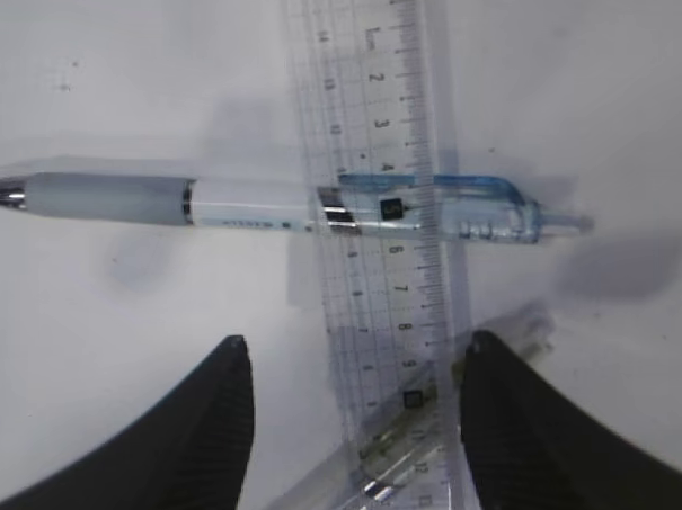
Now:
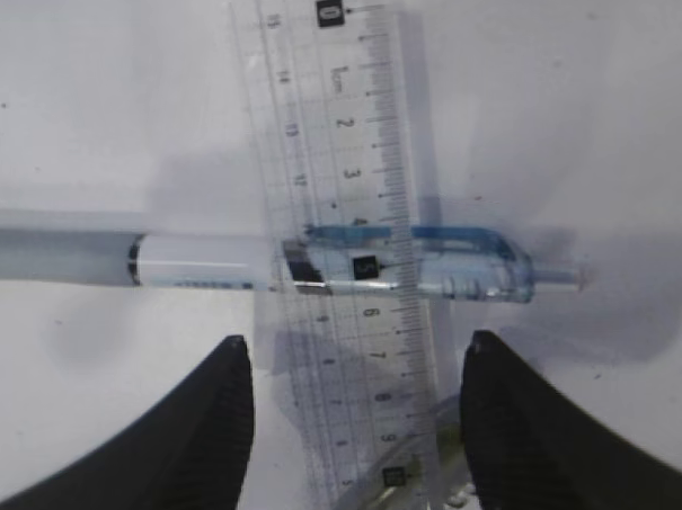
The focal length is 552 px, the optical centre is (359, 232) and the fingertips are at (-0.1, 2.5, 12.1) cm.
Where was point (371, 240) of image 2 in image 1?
[397, 185]
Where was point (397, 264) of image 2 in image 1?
[419, 206]
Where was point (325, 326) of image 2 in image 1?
[355, 262]
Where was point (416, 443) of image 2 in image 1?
[433, 368]
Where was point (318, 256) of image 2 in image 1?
[350, 198]
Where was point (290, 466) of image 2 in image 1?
[321, 391]
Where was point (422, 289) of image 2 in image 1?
[441, 230]
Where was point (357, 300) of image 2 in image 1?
[384, 238]
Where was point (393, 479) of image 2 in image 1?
[413, 401]
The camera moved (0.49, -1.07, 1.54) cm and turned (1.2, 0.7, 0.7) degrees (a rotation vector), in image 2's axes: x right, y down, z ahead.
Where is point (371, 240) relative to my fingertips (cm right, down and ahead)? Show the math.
Match in image 1: (397, 185)
Lens distortion: small
Corrected for the turn = (397, 185) rotated by (-1.2, -0.7, -0.7) degrees = (390, 196)
Shift in y = 196 - 240 = -44 px
Pixels from centre = 196 - 232 = -36 px
Depth = (focal length * move down - pixels from centre * move ahead) / shift = (552 * (-1.07) - (-36) * 1.54) / (-44) = (-590.64 - (-55.44)) / (-44) = -535.2 / (-44) = 12.2 cm
Right of the camera = (x - centre x) * depth / focal length = (371 - 359) * 12.2 / 552 = 0.3 cm
Down from the camera = (y - centre y) * depth / focal length = (240 - 232) * 12.2 / 552 = 0.2 cm
Offset = (right, down, depth) - fingertips = (0.3, 0.2, 12.2) - (-0.1, 2.5, 12.1) = (0.4, -2.3, 0.1) cm
Between the fingers? no
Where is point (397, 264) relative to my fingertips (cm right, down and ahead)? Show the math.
Match in image 1: (419, 206)
Lens distortion: small
Corrected for the turn = (419, 206) rotated by (-1.2, -0.7, -0.7) degrees = (412, 217)
Shift in y = 217 - 264 = -47 px
Pixels from centre = 217 - 232 = -15 px
Depth = (focal length * move down - pixels from centre * move ahead) / shift = (552 * (-1.07) - (-15) * 1.54) / (-47) = (-590.64 - (-23.1)) / (-47) = -567.54 / (-47) = 12.1 cm
Right of the camera = (x - centre x) * depth / focal length = (397 - 359) * 12.1 / 552 = 0.8 cm
Down from the camera = (y - centre y) * depth / focal length = (264 - 232) * 12.1 / 552 = 0.7 cm
Offset = (right, down, depth) - fingertips = (0.8, 0.7, 12.1) - (-0.1, 2.5, 12.1) = (0.9, -1.8, 0.0) cm
Between the fingers? maybe
